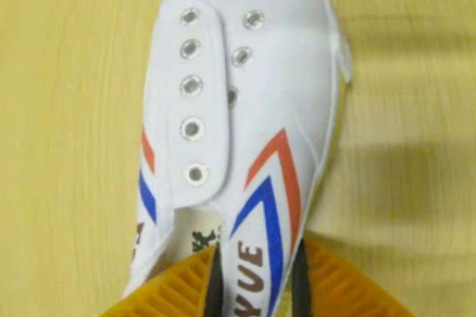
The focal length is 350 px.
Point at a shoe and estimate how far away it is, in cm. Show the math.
Location: (249, 71)
Endpoints: (142, 124), (320, 177)
Span in the image = √((320 − 142)² + (177 − 124)²) = 186 px
Actual span ≈ 7.2 cm
Distance = focal length × actual span / span in the image = 350 × 7.2 / 186 = 13.5 cm
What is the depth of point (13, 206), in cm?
19.2
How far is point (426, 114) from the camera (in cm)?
15.3
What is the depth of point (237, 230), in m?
0.117
